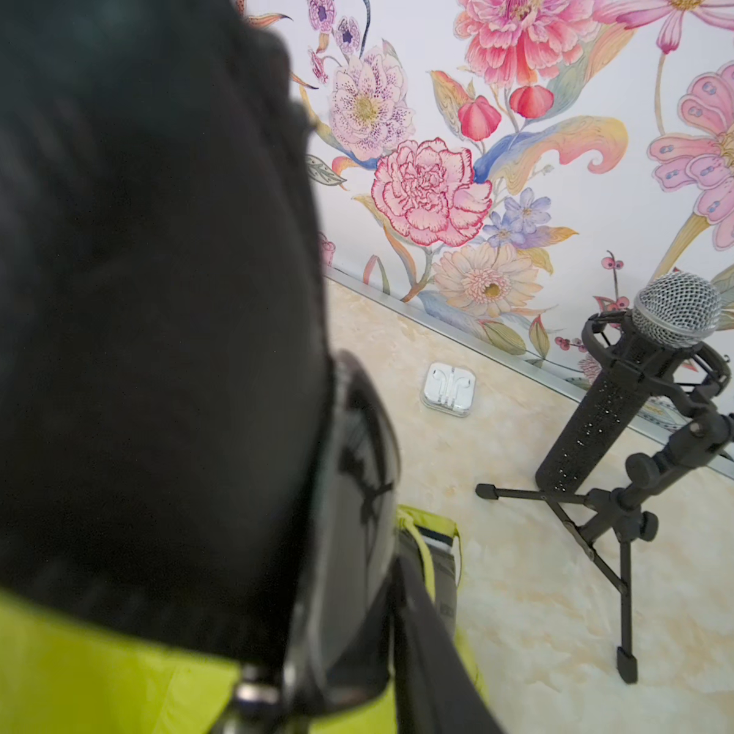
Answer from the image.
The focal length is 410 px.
Prompt: Is the black tripod on the left or right of the gripper as seen in the photo?
Response: I'm going with right.

Prompt: How far left/right must the TCP travel to sit in line with the microphone near (674, 317)?
Response: 21.9 centimeters right, more or less.

Prompt: After a 30 centimeters push forward along its pointing axis, is the end effector still shy of the black tripod? Return a boolean.
Response: False

